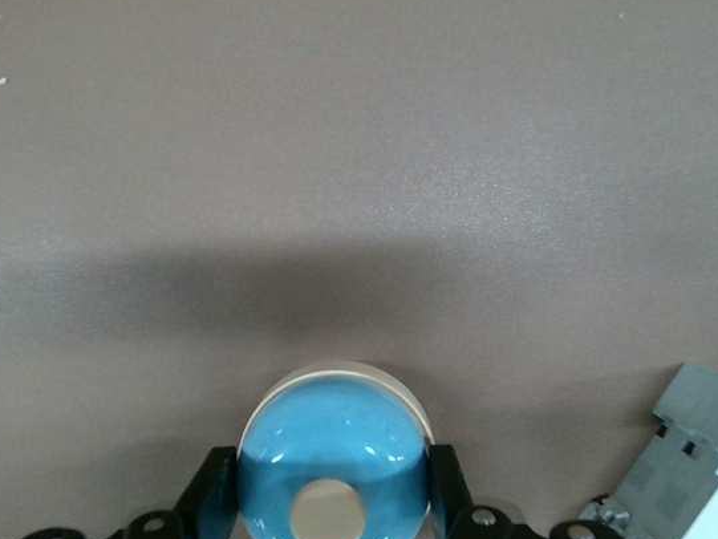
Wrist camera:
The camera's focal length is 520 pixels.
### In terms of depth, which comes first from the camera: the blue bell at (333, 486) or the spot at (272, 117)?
the blue bell at (333, 486)

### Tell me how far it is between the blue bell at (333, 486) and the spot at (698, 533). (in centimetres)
9.8 centimetres

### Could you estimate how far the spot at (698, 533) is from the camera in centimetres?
13.3 centimetres

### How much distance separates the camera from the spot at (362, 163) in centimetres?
16.7 centimetres

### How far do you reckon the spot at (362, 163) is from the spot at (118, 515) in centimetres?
14.5 centimetres

